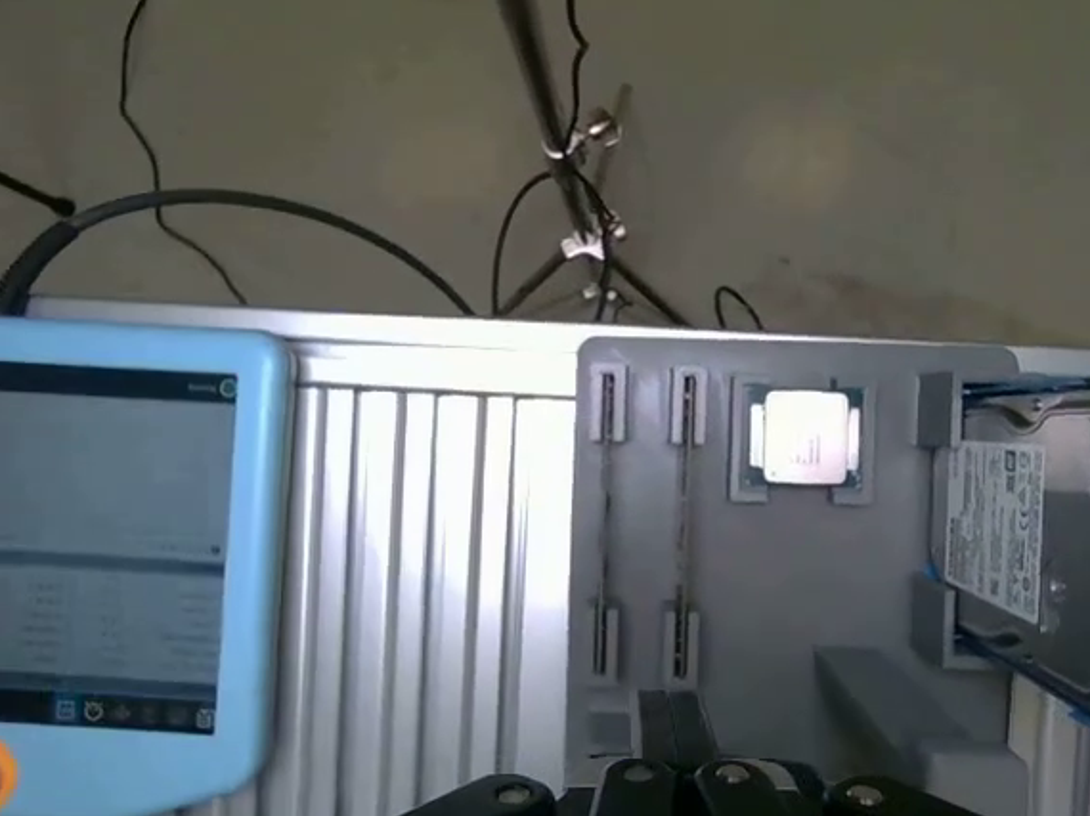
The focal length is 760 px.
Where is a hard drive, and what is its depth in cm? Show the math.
Location: (1079, 570)
Endpoints: (1076, 383), (1076, 708)
Size in pixels = 708 - 383 = 325 px
True size ~ 10.4 cm
Distance = focal length * true size / size in pixels = 760 * 10.4 / 325 = 24.3 cm
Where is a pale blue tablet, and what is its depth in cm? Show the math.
Location: (140, 436)
Endpoints: (143, 327), (143, 815)
Size in pixels = 815 - 327 = 488 px
True size ~ 22.0 cm
Distance = focal length * true size / size in pixels = 760 * 22.0 / 488 = 34.3 cm
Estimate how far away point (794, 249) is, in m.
1.20
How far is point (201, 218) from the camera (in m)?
1.24
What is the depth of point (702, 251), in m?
1.20
